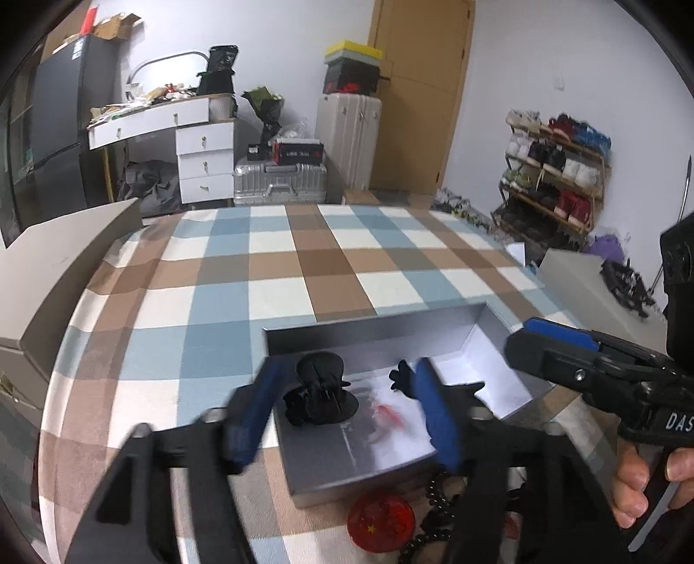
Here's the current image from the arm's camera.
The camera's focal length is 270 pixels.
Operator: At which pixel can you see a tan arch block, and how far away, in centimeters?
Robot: This photo doesn't show any tan arch block.
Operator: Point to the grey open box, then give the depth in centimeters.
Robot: (373, 339), 18.8cm
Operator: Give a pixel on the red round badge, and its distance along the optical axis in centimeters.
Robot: (382, 521), 11.7cm
